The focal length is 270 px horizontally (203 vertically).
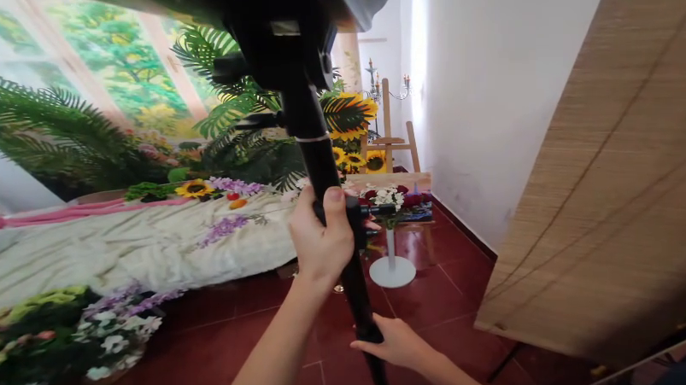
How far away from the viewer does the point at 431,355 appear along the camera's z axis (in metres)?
0.354

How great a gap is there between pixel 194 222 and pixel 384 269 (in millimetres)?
1258

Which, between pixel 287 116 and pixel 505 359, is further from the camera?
pixel 505 359

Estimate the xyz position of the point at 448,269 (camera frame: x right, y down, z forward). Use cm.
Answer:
(65.6, 62.9, 159.4)

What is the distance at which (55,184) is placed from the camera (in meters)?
2.600

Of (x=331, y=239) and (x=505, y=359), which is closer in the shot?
(x=331, y=239)

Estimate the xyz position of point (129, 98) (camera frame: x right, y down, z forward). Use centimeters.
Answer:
(-136.5, -81.5, 200.5)

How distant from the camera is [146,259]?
1633 millimetres

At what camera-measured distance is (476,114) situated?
1527 millimetres

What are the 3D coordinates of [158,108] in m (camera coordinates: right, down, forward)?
(-1.256, -0.776, 2.106)

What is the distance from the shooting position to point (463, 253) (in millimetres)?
1676

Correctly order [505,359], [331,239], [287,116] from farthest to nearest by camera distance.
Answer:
[505,359], [331,239], [287,116]

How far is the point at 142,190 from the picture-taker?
2064 mm

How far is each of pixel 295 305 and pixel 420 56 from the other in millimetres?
2127

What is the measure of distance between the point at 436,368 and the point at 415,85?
87.46 inches

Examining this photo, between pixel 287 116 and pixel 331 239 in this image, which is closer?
pixel 287 116

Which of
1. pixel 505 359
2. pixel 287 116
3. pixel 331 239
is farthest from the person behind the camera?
pixel 505 359

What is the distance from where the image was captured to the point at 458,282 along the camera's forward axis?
1605 mm

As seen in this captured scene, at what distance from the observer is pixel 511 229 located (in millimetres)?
683

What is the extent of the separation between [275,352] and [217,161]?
1413mm

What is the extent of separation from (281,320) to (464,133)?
5.514ft

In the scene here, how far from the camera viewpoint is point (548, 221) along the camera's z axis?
2.054 feet

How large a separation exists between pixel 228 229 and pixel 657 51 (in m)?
1.561
